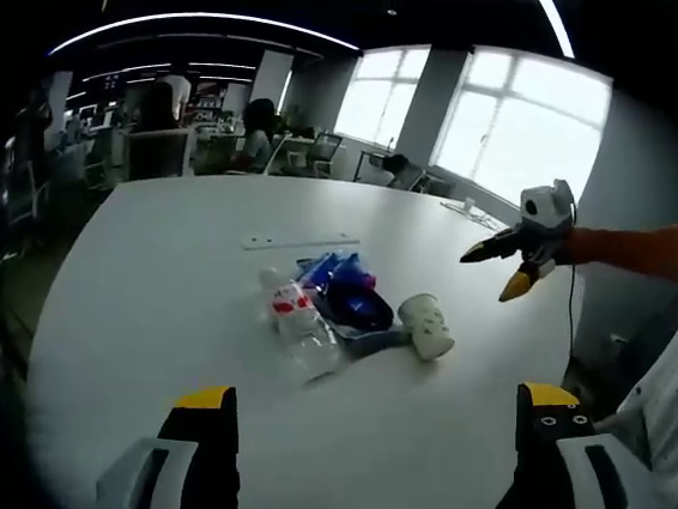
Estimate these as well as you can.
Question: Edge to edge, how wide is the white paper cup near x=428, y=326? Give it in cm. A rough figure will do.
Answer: 6 centimeters

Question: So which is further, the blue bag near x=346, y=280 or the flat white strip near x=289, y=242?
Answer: the flat white strip

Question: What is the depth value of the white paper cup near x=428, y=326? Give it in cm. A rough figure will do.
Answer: 34 centimeters

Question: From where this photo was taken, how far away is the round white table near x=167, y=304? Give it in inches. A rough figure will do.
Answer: 11 inches

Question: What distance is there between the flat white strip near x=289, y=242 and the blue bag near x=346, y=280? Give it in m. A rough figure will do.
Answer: 0.20 meters

